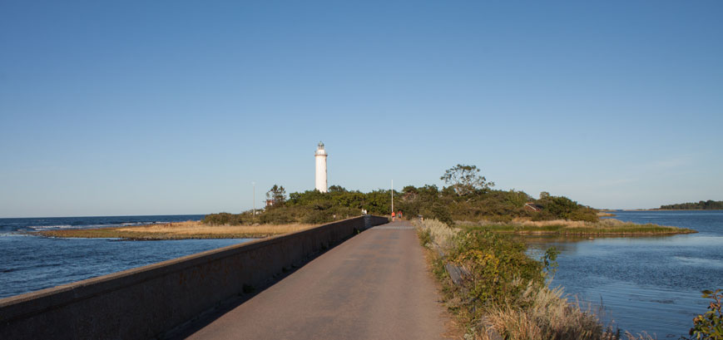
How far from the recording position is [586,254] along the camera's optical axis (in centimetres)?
3391

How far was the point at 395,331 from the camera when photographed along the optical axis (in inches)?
284

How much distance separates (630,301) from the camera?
1744cm

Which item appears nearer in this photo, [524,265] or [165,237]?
[524,265]

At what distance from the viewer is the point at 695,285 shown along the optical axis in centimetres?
2136

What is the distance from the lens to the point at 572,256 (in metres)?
32.7

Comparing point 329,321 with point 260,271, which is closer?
point 329,321

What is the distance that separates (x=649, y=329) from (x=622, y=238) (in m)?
45.1

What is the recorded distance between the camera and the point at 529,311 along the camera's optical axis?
653 centimetres

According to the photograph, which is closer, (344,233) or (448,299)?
(448,299)

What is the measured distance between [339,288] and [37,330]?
6858 mm

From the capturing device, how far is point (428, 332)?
23.5ft

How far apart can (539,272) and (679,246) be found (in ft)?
131

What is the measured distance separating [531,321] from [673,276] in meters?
22.6

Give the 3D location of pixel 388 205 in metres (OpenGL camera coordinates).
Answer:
(4.34, -5.83, -79.75)

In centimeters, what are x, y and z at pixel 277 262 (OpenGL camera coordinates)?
(-222, -244, -1295)

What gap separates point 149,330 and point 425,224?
27.8 metres

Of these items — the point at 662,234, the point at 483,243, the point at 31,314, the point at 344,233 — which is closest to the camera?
the point at 31,314

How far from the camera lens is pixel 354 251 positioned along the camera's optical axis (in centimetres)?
1972

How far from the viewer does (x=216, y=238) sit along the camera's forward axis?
5984 centimetres

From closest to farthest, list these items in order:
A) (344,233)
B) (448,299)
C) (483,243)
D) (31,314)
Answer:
(31,314)
(448,299)
(483,243)
(344,233)

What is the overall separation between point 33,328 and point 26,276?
30699 mm

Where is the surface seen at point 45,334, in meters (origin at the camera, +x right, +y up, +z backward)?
(-2.98, -1.55, -4.62)
